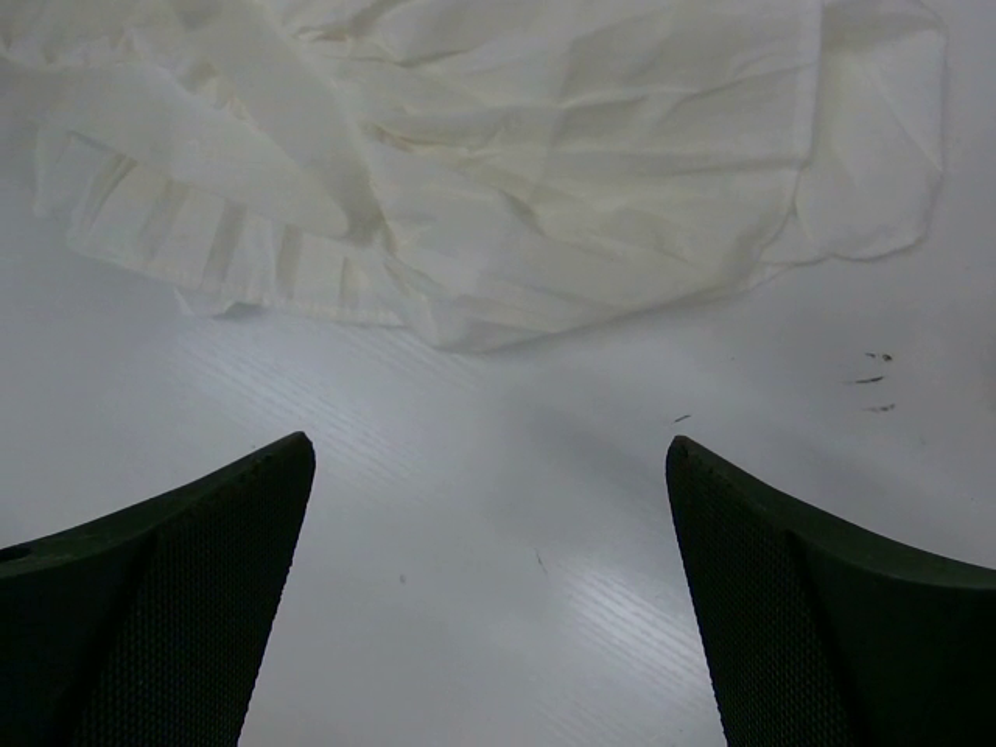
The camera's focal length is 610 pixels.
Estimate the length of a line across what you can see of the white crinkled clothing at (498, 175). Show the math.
Real size ≈ 41.4 cm
Endpoints: (38, 175), (940, 175)
Apparent size = 940 − 38 = 902 px
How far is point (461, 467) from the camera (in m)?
0.296
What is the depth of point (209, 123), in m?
0.252
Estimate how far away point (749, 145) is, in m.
0.253
